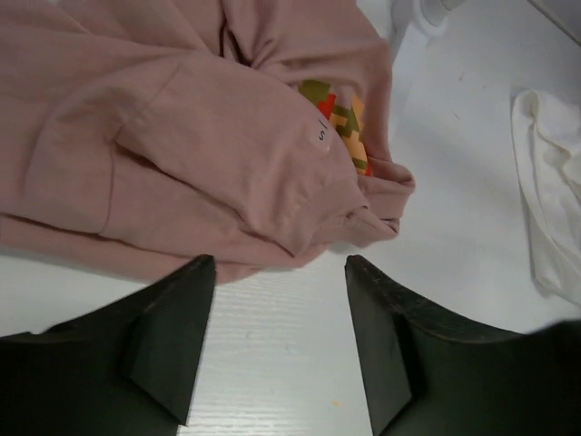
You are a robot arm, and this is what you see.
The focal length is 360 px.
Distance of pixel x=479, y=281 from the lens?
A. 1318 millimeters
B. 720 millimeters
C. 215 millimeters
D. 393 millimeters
D
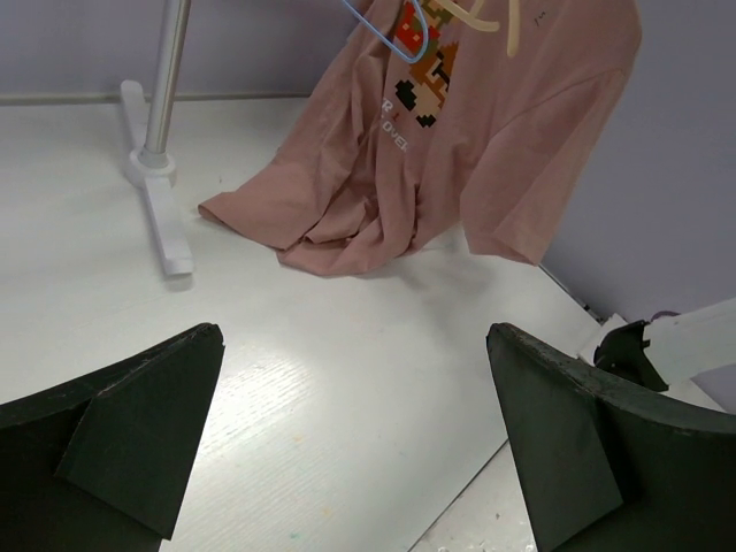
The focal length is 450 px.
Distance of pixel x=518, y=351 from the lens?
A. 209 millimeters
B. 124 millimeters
B
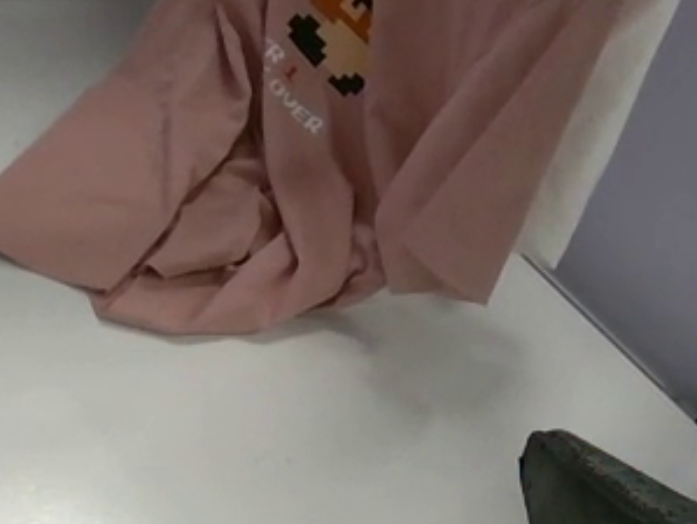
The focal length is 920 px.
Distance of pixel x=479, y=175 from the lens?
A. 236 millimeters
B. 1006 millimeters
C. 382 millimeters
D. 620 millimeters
D
